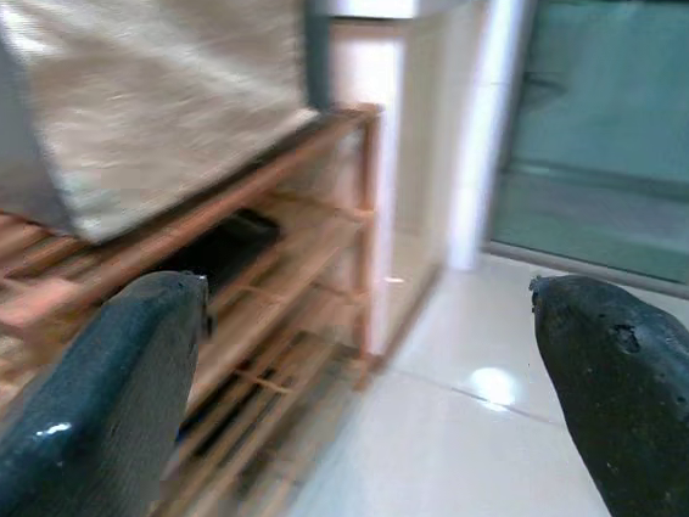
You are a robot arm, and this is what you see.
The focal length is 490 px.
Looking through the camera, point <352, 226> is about 86 cm away.
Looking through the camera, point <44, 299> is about 35 cm away.
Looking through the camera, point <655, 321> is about 7 cm away.
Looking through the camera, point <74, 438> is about 5 cm away.
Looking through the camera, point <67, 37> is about 33 cm away.
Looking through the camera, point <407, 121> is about 83 cm away.
